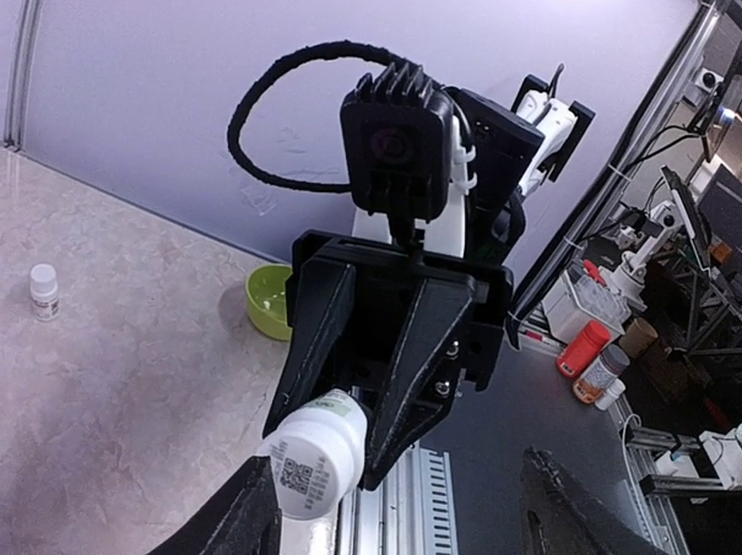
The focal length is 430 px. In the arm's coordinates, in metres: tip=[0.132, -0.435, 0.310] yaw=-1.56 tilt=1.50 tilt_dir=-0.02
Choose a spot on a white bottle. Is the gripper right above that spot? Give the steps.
White bottle: pixel (314, 450)
Where the gripper would land: below the picture
Offset right in the picture ≈ -0.020 m
Offset up in the picture ≈ 0.006 m
Picture right, in the arm's axes = (cos(yaw), sin(yaw)) = (cos(-1.56), sin(-1.56)) = (0.011, -1.000)
Picture up, in the arm's axes = (-sin(yaw), cos(yaw)) = (1.000, 0.011)
Move = offset right × picture right + offset up × picture up = -0.020 × (0.011, -1.000) + 0.006 × (1.000, 0.011) = (0.006, 0.020) m
Target = tip + move = (0.132, -0.435) + (0.006, 0.020) = (0.138, -0.415) m
Length of the move = √(0.006² + 0.020²) = 0.021 m
Lined up (within 0.02 m)? 0.021 ≥ 0.02, so no
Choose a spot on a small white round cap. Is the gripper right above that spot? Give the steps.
Small white round cap: pixel (42, 273)
Where the gripper would land: below the picture
Offset right in the picture ≈ -0.290 m
Offset up in the picture ≈ 0.237 m
Picture right, in the arm's axes = (cos(yaw), sin(yaw)) = (cos(-1.56), sin(-1.56)) = (0.011, -1.000)
Picture up, in the arm's axes = (-sin(yaw), cos(yaw)) = (1.000, 0.011)
Move = offset right × picture right + offset up × picture up = -0.290 × (0.011, -1.000) + 0.237 × (1.000, 0.011) = (0.234, 0.293) m
Target = tip + move = (0.132, -0.435) + (0.234, 0.293) = (0.366, -0.142) m
Length of the move = √(0.234² + 0.293²) = 0.375 m
Lined up (within 0.02 m)? 0.375 ≥ 0.02, so no
